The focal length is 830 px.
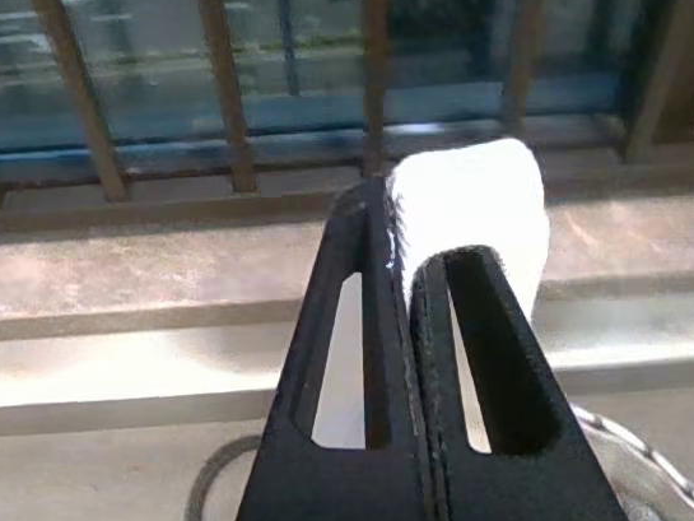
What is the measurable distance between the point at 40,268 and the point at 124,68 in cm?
24.0

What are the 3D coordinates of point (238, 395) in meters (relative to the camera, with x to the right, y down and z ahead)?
(-0.131, 0.162, 1.005)

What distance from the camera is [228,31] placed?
70.7 centimetres

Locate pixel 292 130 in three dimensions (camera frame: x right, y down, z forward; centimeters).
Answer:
(-5.6, -13.2, 84.1)

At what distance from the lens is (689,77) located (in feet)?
2.60

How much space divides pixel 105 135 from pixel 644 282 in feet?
1.80

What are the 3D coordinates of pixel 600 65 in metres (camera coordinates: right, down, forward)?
(0.249, -0.193, 0.820)

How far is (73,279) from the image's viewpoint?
852 millimetres

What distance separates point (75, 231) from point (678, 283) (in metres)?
0.62

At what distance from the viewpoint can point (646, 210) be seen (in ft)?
2.86

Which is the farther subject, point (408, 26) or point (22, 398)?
point (22, 398)

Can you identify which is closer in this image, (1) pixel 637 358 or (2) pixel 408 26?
(2) pixel 408 26

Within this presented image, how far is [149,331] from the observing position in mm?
855

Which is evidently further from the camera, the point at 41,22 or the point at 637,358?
the point at 637,358

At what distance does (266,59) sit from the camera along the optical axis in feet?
2.50

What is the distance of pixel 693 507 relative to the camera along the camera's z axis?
631mm

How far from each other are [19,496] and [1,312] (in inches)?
11.64

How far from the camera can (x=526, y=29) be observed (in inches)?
27.81

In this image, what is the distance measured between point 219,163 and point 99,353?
0.27 meters

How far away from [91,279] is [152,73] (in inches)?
8.91

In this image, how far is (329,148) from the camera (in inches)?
33.62
